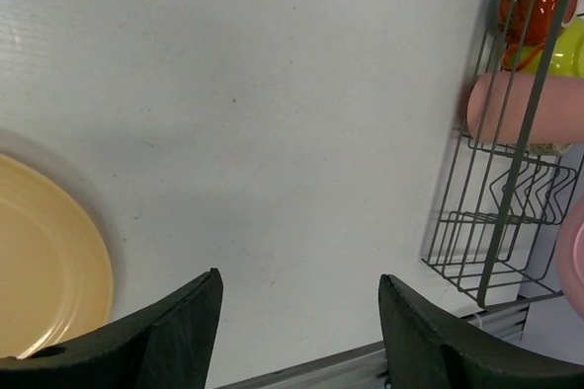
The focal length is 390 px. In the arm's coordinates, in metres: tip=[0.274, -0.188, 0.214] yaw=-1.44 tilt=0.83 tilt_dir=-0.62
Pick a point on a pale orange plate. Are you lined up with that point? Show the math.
Pale orange plate: at (55, 269)
Spot straight below the gripper: (155, 192)
Offset right in the image: about -0.076 m
Offset up in the image: about -0.047 m
Image right, in the arm's axes = (cos(yaw), sin(yaw)) = (cos(-1.44), sin(-1.44)) = (0.130, -0.991)
Image up, in the arm's axes = (-sin(yaw), cos(yaw)) = (0.991, 0.130)
Move = offset right * image right + offset up * image up = -0.076 * (0.130, -0.991) + (-0.047) * (0.991, 0.130) = (-0.056, 0.069) m
Goal = tip + move = (0.274, -0.188) + (-0.056, 0.069) = (0.218, -0.119) m
Distance to move = sqrt((-0.056)^2 + 0.069^2) = 0.089 m
Lined up (within 0.02 m)? 0.089 >= 0.02, so no
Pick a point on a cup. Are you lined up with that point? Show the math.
Cup: at (576, 113)
Spot straight below the gripper: (155, 192)
Offset right in the image: about 0.363 m
Offset up in the image: about 0.062 m
Image right, in the arm's axes = (cos(yaw), sin(yaw)) = (cos(-1.44), sin(-1.44)) = (0.130, -0.991)
Image up, in the arm's axes = (-sin(yaw), cos(yaw)) = (0.991, 0.130)
Move = offset right * image right + offset up * image up = 0.363 * (0.130, -0.991) + 0.062 * (0.991, 0.130) = (0.109, -0.352) m
Goal = tip + move = (0.274, -0.188) + (0.109, -0.352) = (0.383, -0.540) m
Distance to move = sqrt(0.109^2 + (-0.352)^2) = 0.368 m
Lined up (within 0.02 m)? 0.368 >= 0.02, so no
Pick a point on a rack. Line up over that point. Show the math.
Rack: at (506, 197)
Spot straight below the gripper: (155, 192)
Offset right in the image: about 0.323 m
Offset up in the image: about -0.024 m
Image right, in the arm's axes = (cos(yaw), sin(yaw)) = (cos(-1.44), sin(-1.44)) = (0.130, -0.991)
Image up, in the arm's axes = (-sin(yaw), cos(yaw)) = (0.991, 0.130)
Move = offset right * image right + offset up * image up = 0.323 * (0.130, -0.991) + (-0.024) * (0.991, 0.130) = (0.018, -0.323) m
Goal = tip + move = (0.274, -0.188) + (0.018, -0.323) = (0.292, -0.511) m
Distance to move = sqrt(0.018^2 + (-0.323)^2) = 0.324 m
Lined up already (within 0.02 m)? 0.324 >= 0.02, so no
